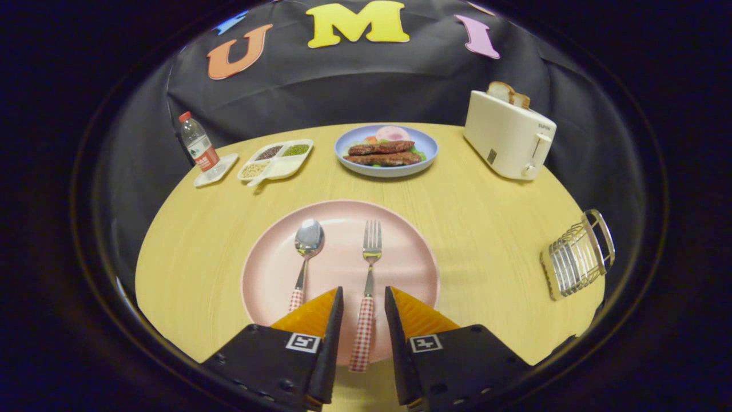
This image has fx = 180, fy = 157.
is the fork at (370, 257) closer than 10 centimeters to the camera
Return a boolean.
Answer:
false
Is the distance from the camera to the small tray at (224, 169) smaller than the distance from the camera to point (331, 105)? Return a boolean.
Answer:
true
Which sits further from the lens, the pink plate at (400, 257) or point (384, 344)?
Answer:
the pink plate at (400, 257)
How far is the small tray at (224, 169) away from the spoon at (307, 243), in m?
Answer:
0.371 meters
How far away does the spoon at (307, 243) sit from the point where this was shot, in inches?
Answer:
8.0 inches
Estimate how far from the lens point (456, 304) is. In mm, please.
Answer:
156 millimeters
